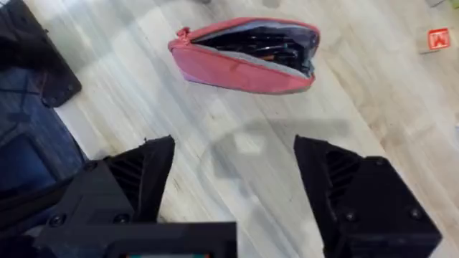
**how wide the bag is?**
Close to 106 mm.

**In this picture, how far from the camera is the bag?**
Close to 381 mm.

**how far away is the red block from the camera in this shot**
It's about 397 mm away.

**Can you measure the red block near x=438, y=39 to the bag near x=237, y=68?**
About 310 mm apart.

